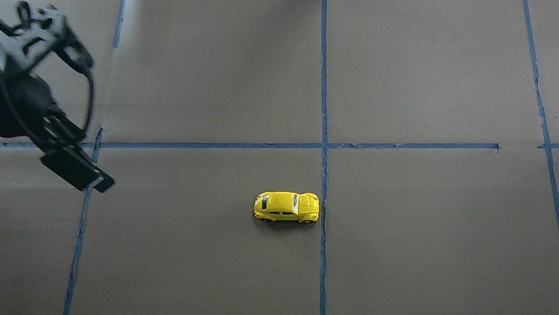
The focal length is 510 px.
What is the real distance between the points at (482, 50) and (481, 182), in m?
0.279
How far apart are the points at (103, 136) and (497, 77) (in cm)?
73.0
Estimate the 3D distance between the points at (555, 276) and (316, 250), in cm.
38.9
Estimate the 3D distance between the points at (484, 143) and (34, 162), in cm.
79.6
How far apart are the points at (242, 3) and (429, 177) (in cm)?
51.8
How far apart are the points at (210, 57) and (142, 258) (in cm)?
40.3
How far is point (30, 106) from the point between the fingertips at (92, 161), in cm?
14.0
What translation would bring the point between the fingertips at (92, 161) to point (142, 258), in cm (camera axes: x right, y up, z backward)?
-0.8, -14.2, -18.7
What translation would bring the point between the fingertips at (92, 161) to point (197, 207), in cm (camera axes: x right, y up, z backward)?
7.3, -5.8, -21.9
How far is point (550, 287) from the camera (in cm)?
81.3
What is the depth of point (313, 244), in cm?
83.2
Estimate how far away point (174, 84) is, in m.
0.942
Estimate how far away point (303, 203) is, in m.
0.832
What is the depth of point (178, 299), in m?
0.799
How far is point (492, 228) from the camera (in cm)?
84.9
